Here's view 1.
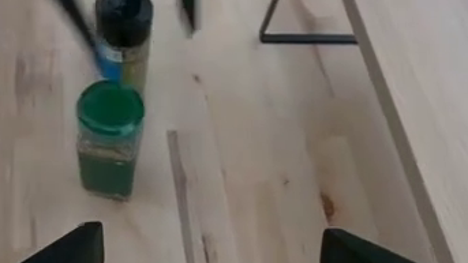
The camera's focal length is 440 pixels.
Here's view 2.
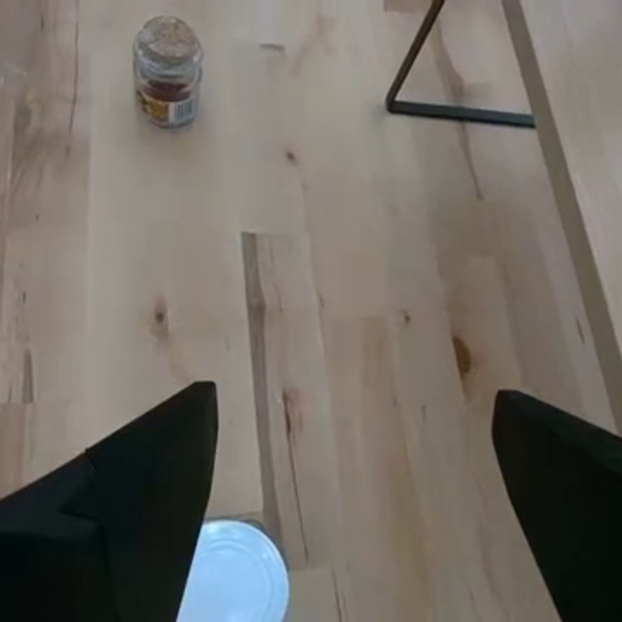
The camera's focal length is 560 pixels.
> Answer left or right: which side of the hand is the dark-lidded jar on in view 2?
left
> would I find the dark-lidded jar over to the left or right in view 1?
left
